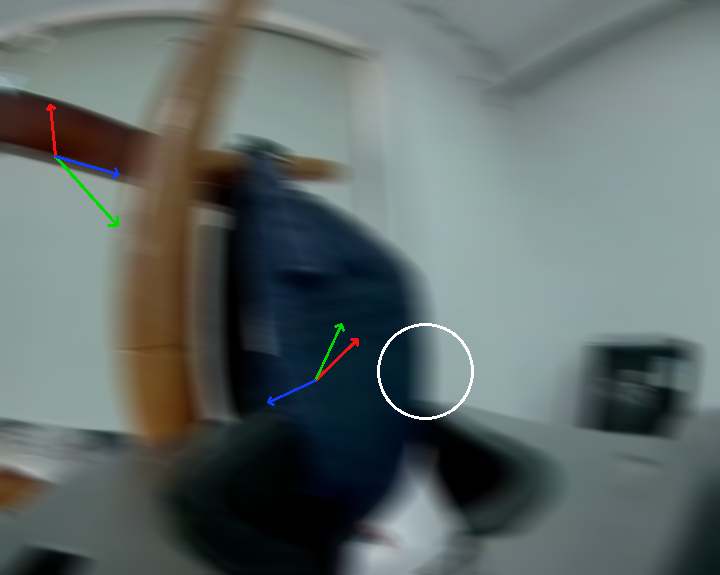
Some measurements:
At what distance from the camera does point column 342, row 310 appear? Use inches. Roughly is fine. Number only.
3
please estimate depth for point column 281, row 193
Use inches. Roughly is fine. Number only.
4
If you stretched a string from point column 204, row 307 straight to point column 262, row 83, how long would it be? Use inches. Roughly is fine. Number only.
35
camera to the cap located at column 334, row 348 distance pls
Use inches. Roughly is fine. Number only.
3
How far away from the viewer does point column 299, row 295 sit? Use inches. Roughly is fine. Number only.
3
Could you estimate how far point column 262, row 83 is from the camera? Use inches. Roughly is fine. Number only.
28
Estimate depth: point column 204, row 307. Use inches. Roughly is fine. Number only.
22
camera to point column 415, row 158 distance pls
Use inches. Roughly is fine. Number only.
28
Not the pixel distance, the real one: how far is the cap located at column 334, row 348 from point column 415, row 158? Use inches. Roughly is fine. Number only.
32
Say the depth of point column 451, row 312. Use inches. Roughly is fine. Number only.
28
